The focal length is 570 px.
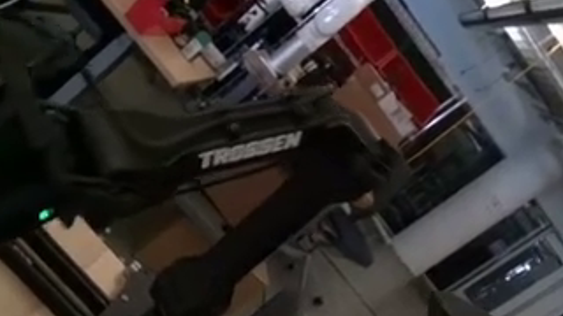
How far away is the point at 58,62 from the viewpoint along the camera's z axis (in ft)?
8.096

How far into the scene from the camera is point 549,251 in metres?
4.923

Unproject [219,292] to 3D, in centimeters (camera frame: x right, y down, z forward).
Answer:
(-7.0, 15.2, 63.5)

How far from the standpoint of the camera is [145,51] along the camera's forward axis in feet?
6.336

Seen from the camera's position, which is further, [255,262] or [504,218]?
[504,218]

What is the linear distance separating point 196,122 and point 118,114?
0.056 meters

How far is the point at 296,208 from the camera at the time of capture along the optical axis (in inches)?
23.16

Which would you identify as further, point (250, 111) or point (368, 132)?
point (368, 132)

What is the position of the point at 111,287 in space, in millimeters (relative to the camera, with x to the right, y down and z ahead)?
(-227, 175, 766)

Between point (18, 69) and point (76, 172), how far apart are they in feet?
0.241

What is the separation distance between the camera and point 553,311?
4.915 metres

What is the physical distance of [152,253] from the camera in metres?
2.233

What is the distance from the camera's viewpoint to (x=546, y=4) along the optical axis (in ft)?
11.347

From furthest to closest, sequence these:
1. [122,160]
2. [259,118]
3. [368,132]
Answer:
1. [368,132]
2. [259,118]
3. [122,160]

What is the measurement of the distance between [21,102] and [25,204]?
7.4 cm

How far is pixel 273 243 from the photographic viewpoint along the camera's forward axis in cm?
60.9

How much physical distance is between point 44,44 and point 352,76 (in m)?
1.430

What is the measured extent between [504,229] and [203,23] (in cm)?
377.3

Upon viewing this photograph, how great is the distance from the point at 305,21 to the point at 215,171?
73.05 inches

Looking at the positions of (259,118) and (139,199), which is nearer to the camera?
(139,199)

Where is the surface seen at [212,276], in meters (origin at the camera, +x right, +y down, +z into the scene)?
(-0.077, 0.132, 0.629)

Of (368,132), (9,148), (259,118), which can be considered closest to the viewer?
(9,148)

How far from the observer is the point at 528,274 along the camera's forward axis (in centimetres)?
495.3
